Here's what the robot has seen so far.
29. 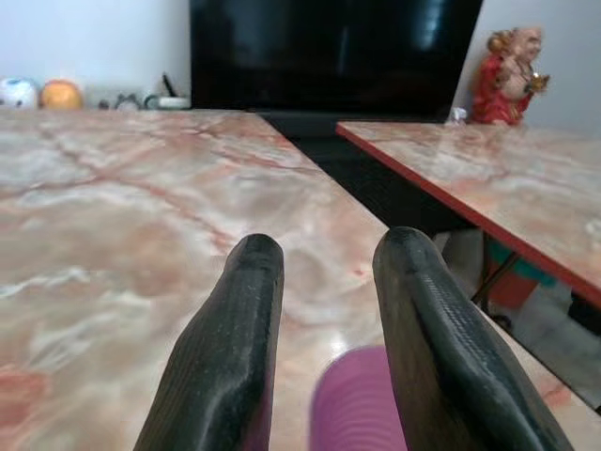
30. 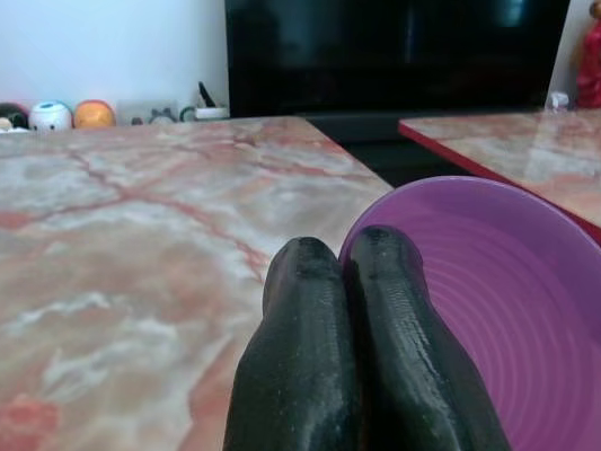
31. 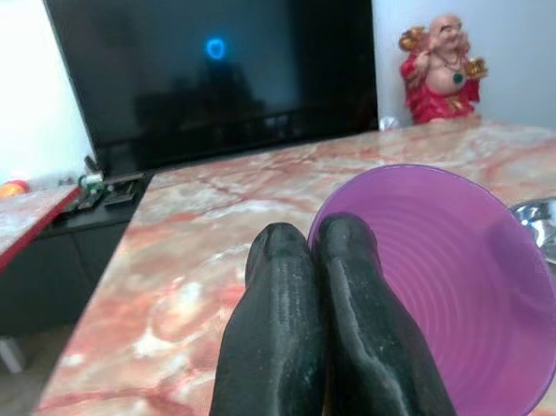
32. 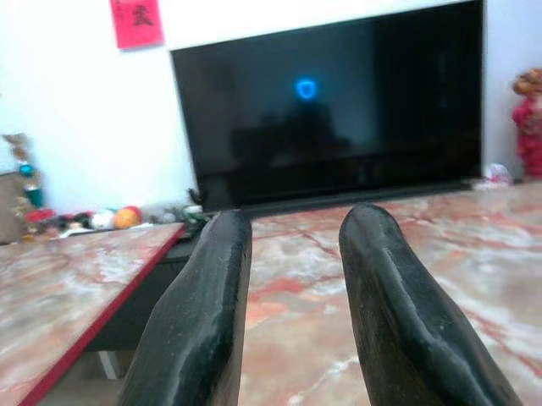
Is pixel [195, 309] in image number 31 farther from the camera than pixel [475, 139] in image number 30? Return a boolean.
False
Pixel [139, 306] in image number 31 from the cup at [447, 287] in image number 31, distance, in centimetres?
34.4 centimetres.
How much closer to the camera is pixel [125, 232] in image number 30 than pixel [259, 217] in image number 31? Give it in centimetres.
15.2 centimetres.
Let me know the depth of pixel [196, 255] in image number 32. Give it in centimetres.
7.5 centimetres.
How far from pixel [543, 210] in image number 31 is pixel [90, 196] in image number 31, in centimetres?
137.0 centimetres.
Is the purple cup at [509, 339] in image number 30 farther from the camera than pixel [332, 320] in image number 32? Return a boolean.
False
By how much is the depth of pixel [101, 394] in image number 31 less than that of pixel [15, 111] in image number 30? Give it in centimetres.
84.3 centimetres.
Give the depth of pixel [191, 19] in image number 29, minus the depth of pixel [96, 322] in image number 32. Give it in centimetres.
53.4 centimetres.
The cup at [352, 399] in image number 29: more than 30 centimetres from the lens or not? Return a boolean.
False
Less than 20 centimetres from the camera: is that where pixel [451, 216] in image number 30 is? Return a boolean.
True
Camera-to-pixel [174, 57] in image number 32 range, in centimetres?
114.7 centimetres.
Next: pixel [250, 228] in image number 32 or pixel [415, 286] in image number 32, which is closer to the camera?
Pixel [415, 286] in image number 32.
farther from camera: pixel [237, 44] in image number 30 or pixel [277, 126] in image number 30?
Pixel [237, 44] in image number 30.
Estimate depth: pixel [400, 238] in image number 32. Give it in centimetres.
8.1 centimetres.
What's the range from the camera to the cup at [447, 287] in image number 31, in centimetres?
13.0 centimetres.
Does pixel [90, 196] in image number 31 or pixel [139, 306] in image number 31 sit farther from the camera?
Pixel [90, 196] in image number 31.
